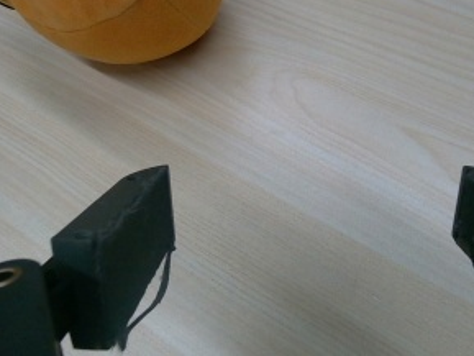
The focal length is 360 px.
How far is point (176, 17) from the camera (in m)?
0.183
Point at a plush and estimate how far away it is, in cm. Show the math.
Position in the image: (122, 12)
Edges: (18, 13), (217, 13)
Apparent size = 217 − 18 = 199 px
Physical size ≈ 10.0 cm
Distance from the camera = focal length × physical size / apparent size = 360 × 10.0 / 199 = 18.1 cm
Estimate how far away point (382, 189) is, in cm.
18.2
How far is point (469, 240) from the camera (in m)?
0.091
